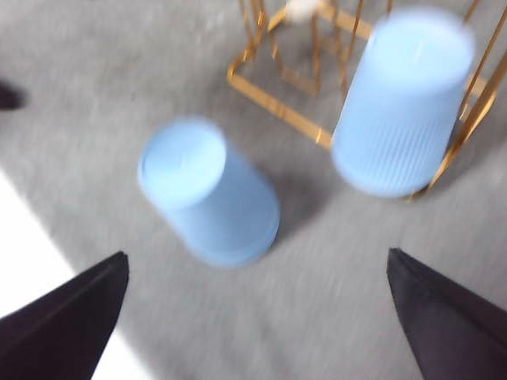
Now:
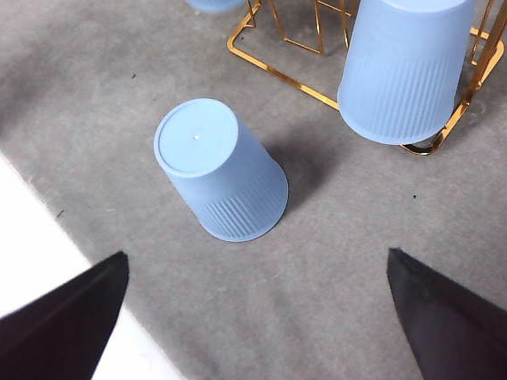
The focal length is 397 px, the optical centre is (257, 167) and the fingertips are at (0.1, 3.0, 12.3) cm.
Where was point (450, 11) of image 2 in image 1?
[444, 86]
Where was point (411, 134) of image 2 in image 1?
[401, 184]
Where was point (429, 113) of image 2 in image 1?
[419, 167]
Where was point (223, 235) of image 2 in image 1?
[212, 262]
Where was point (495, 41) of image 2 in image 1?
[489, 94]
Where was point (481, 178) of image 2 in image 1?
[466, 223]
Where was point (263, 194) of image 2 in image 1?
[253, 223]
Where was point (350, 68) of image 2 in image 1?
[345, 120]
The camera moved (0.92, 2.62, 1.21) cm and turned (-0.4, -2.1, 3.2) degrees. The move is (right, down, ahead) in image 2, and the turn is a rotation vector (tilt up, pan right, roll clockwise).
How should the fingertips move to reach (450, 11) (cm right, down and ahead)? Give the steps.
In image 1: (444, 86)
Lens distortion: small
Corrected for the turn = (444, 86) rotated by (0.4, 2.1, -3.2) degrees = (457, 71)
Disparity in y = 71 - 11 = 60 px
Pixels from centre = 71 - 167 = -96 px
Depth = (focal length × move down - pixels from centre × move ahead) / disparity = (397 × 2.62 - (-96) × 1.21) / 60 = (1040.14 - (-116.16)) / 60 = 1156.3 / 60 = 19.3 cm
Right of the camera = (x - centre x) × depth / focal length = (450 - 257) × 19.3 / 397 = 9.4 cm
Down from the camera = (y - centre y) × depth / focal length = (11 - 167) × 19.3 / 397 = -7.6 cm
Offset = (right, down, depth) - fingertips = (9.4, -7.6, 19.3) - (0.1, 3.0, 12.3) = (9.3, -10.6, 7.0) cm
Between the fingers? no
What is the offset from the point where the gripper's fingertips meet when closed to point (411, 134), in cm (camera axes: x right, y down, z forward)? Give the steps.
In image 1: (401, 184)
Lens distortion: small
Corrected for the turn = (401, 184) rotated by (0.4, 2.1, -3.2) degrees = (418, 173)
Disparity in y = 173 - 134 = 39 px
Pixels from centre = 173 - 167 = 6 px
Depth = (focal length × move down - pixels from centre × move ahead) / disparity = (397 × 2.62 - 6 × 1.21) / 39 = (1040.14 - 7.26) / 39 = 1032.88 / 39 = 26.5 cm
Right of the camera = (x - centre x) × depth / focal length = (411 - 257) × 26.5 / 397 = 10.3 cm
Down from the camera = (y - centre y) × depth / focal length = (134 - 167) × 26.5 / 397 = -2.2 cm
Offset = (right, down, depth) - fingertips = (10.3, -2.2, 26.5) - (0.1, 3.0, 12.3) = (10.2, -5.2, 14.2) cm
Between the fingers? no
